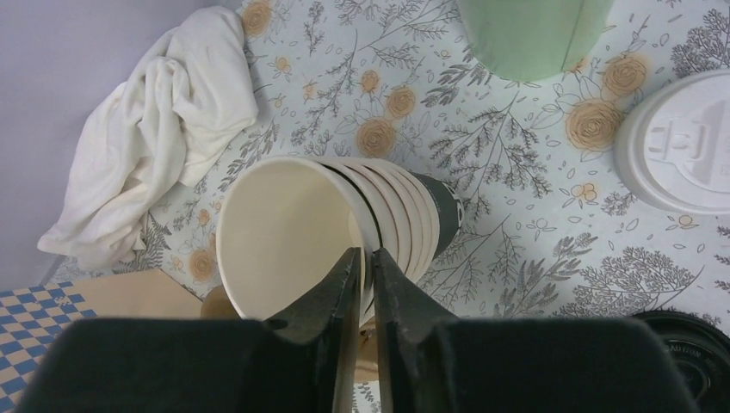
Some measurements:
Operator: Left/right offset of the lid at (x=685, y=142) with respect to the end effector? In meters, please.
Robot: 0.193 metres to the right
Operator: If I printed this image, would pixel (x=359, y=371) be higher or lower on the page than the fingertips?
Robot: lower
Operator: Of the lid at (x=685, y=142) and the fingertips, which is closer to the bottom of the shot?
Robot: the fingertips
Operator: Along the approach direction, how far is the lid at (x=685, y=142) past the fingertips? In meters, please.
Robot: 0.093 metres
